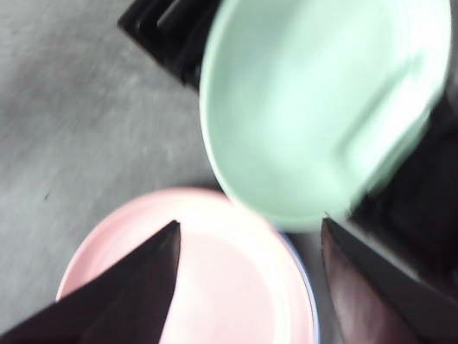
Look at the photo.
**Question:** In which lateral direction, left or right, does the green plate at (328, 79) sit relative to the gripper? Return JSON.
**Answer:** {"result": "right"}

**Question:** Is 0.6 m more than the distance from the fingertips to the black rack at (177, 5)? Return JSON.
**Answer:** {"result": true}

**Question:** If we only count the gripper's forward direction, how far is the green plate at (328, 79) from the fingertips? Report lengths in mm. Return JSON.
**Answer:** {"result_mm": 161}

